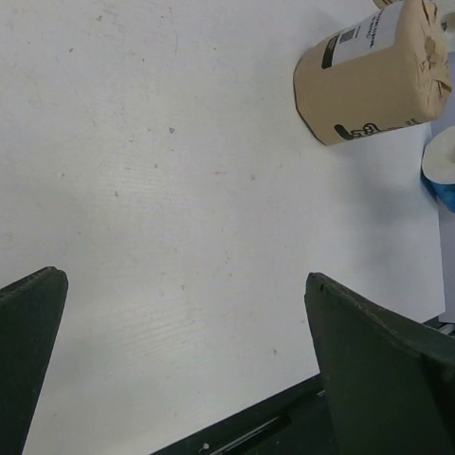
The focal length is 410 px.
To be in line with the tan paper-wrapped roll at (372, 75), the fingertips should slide 6.1 in to the right.
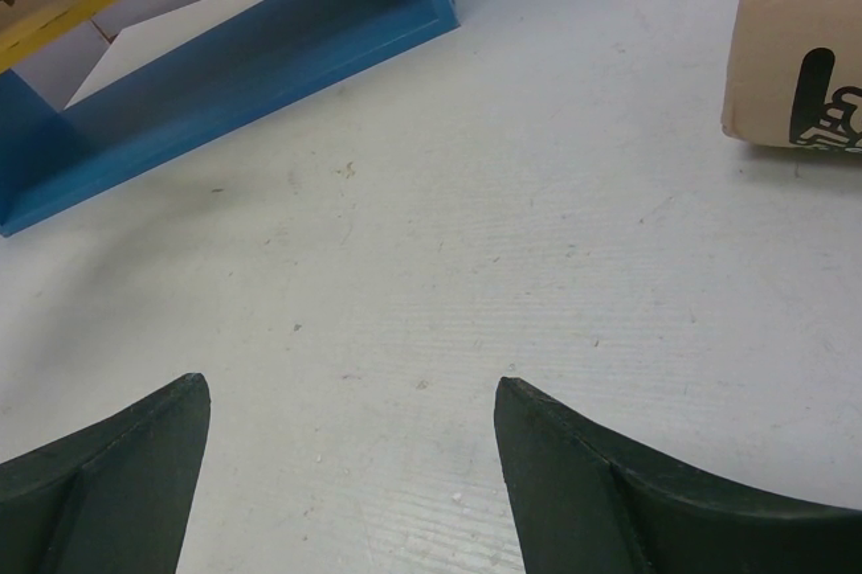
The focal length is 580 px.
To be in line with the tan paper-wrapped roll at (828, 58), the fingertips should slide 6.6 in to the right.
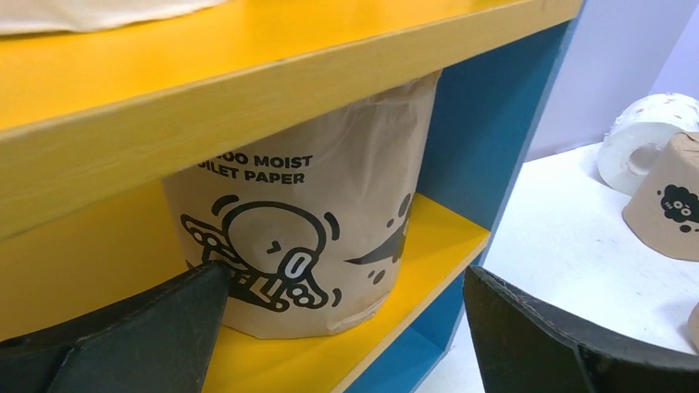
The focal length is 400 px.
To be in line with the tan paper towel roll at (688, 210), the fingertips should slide 13.9 in to the right.
